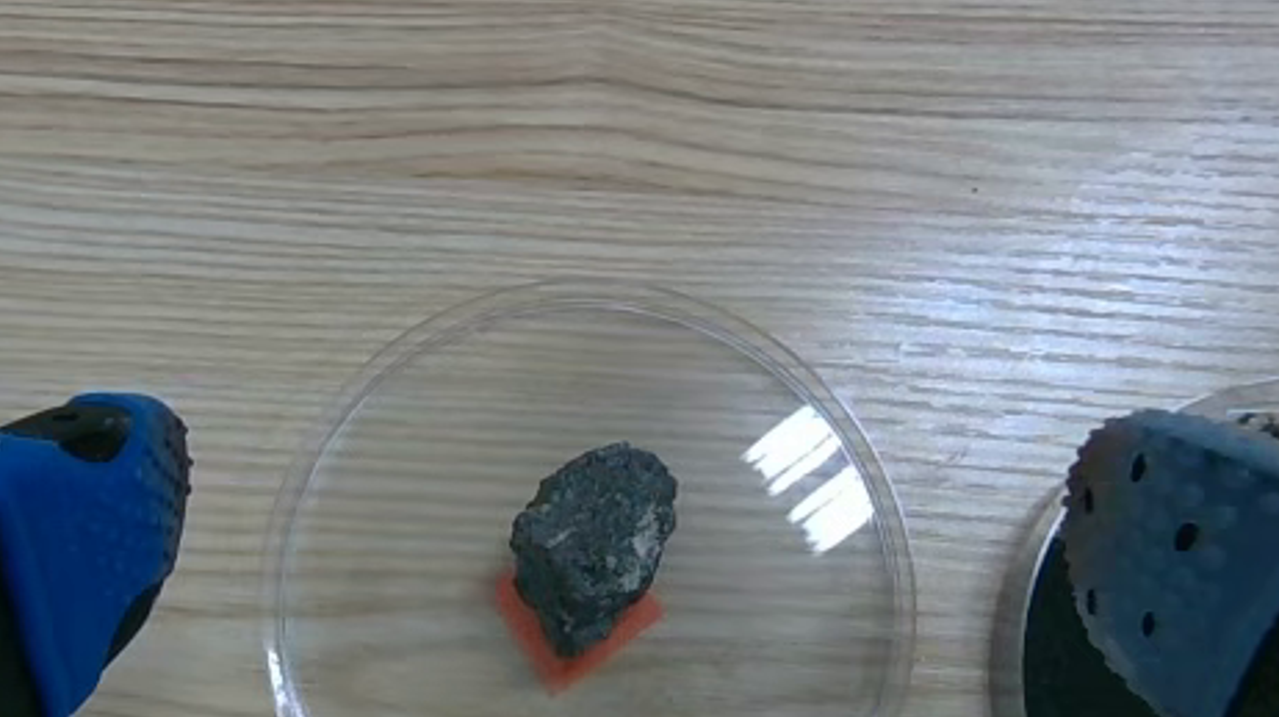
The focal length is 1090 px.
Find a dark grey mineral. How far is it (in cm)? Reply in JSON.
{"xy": [593, 546], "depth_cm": 14.5}
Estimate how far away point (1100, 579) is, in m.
0.10
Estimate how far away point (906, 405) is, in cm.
16.9
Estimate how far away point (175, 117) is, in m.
0.19
